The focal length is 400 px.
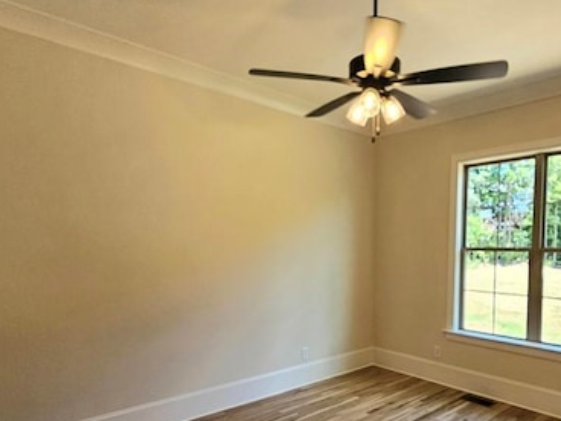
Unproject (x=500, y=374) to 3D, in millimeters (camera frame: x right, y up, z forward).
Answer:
(2073, -1536, 3374)

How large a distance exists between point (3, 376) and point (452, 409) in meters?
3.30

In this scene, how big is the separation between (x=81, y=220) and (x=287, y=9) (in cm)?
190

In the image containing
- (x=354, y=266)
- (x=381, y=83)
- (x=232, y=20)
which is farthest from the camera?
(x=354, y=266)

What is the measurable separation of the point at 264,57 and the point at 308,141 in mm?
1153

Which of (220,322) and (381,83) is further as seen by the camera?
(220,322)

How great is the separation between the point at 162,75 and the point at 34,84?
0.84 metres

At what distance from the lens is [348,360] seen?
14.2 ft

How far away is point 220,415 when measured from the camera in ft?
10.7

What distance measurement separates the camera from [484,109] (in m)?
3.77

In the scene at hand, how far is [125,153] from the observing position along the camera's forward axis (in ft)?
10.4

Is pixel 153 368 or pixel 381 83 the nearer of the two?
pixel 381 83

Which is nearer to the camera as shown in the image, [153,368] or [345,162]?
[153,368]

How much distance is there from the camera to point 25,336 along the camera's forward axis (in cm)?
269

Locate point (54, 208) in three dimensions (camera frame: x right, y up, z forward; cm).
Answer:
(-143, -2, 287)

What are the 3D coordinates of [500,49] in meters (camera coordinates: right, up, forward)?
(1.60, 1.14, 2.90)

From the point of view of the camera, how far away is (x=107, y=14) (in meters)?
2.84

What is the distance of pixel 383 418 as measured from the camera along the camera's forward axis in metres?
3.04

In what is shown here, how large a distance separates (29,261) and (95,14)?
5.19 ft

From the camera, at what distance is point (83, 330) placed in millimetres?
2878

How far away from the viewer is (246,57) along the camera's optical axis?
3.27m

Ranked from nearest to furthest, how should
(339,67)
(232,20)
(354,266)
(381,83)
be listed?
(381,83) < (232,20) < (339,67) < (354,266)

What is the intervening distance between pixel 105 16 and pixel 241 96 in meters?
1.18
